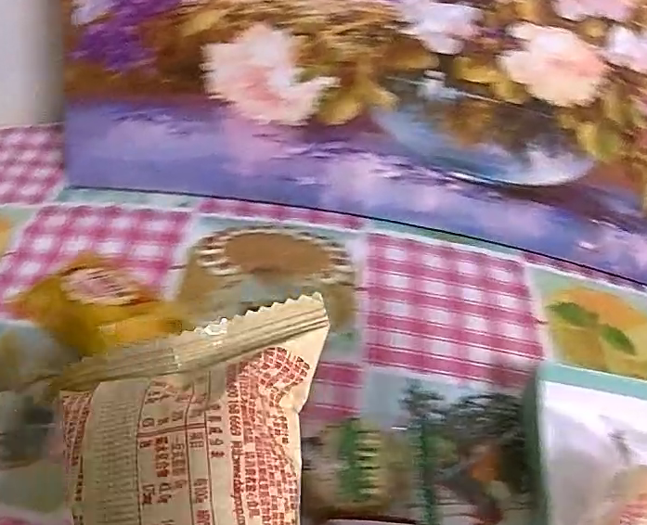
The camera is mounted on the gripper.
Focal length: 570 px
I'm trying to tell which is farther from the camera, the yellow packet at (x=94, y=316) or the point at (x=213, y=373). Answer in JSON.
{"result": "yellow packet at (x=94, y=316)"}
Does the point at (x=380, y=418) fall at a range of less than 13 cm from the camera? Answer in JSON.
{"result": false}
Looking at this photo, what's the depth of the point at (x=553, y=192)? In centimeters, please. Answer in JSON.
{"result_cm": 41.1}
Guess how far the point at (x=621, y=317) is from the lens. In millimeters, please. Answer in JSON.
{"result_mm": 398}
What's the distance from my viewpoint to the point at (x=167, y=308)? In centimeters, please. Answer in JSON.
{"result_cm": 29.5}
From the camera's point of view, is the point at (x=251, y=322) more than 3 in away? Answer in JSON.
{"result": true}
